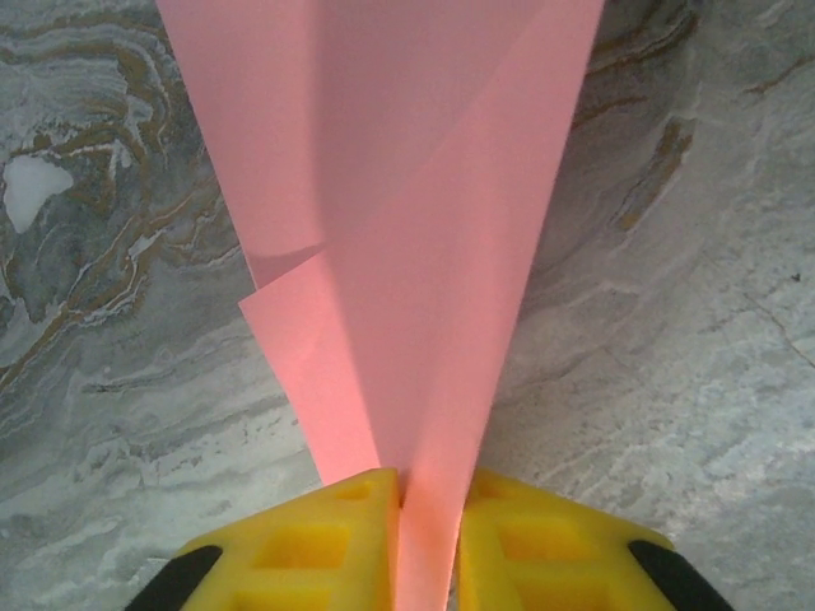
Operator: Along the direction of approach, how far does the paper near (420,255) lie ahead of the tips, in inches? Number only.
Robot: 1.1
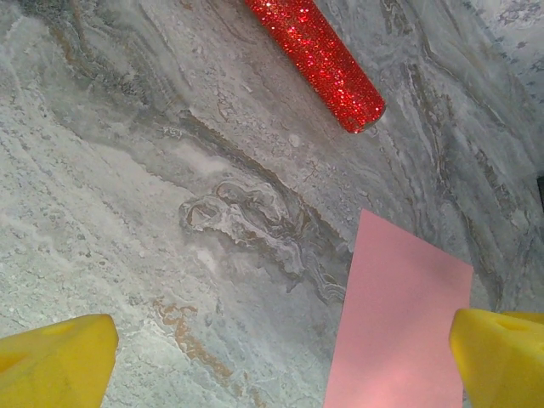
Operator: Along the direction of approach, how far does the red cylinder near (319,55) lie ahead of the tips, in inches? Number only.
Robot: 7.9
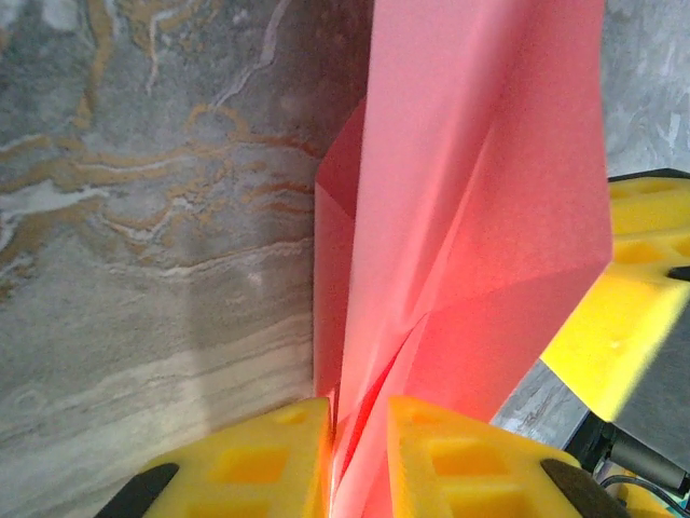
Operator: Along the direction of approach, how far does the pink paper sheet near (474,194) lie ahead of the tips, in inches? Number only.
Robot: 1.2
